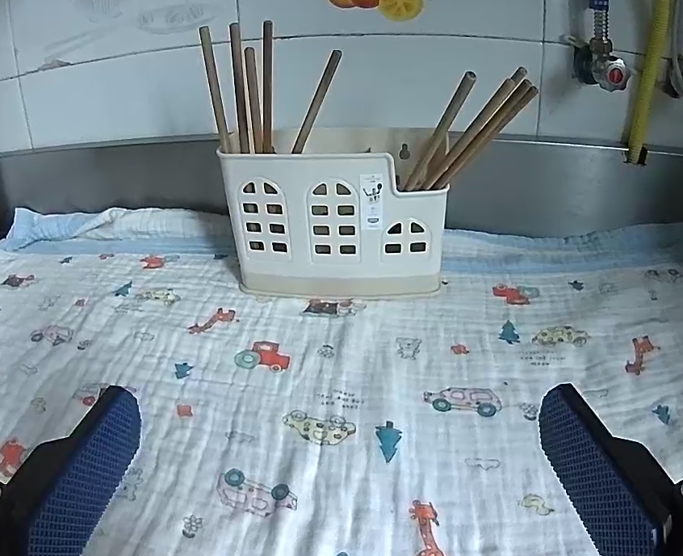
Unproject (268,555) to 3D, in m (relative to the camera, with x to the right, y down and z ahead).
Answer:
(-0.041, 0.159, 0.250)

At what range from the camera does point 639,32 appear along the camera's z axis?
432mm

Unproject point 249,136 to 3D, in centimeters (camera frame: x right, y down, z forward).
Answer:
(-7.5, -11.5, 39.1)

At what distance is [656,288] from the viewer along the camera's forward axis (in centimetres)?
44.1

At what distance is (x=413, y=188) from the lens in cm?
40.6

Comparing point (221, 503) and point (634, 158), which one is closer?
point (221, 503)

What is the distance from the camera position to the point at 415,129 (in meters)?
0.432

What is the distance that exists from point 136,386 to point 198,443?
83 mm

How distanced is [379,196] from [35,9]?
1.667 ft

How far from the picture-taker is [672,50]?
0.415m

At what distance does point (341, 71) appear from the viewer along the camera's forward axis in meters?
0.504

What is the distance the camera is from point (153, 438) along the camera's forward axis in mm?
325

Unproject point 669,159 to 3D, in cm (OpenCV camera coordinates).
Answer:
(38.7, -13.3, 48.0)

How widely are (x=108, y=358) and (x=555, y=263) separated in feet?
1.472

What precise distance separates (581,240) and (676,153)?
0.164m

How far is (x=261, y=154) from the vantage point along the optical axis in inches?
15.44

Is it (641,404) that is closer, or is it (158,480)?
(158,480)

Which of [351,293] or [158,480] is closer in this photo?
[158,480]

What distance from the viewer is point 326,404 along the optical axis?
35.2 centimetres

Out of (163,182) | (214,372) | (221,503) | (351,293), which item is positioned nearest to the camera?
(221,503)

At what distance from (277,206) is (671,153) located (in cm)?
45.8

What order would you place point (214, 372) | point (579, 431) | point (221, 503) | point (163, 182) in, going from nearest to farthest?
point (579, 431) < point (221, 503) < point (214, 372) < point (163, 182)

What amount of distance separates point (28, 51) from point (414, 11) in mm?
493
